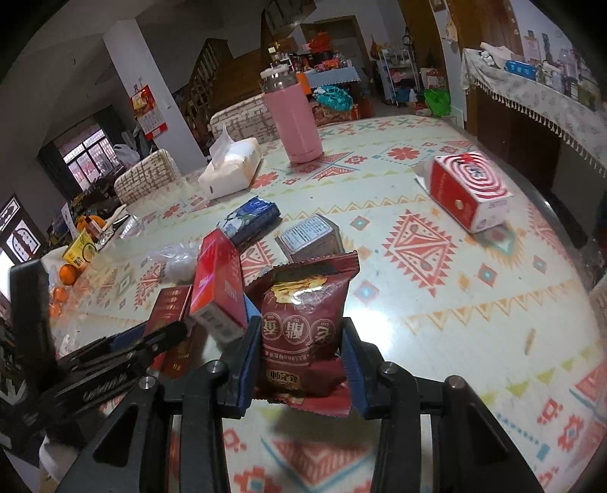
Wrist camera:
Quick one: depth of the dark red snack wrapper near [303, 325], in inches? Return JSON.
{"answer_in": 4.0}

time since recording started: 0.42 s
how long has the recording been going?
0.42 s

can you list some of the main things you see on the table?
snack bag, small boxes, pink bottle, tissues, oranges

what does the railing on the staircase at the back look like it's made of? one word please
wood

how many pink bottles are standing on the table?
just one

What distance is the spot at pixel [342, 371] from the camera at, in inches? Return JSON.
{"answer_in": 4.1}

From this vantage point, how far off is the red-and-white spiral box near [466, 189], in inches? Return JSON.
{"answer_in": 6.6}

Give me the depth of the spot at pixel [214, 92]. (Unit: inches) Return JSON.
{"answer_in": 123.1}

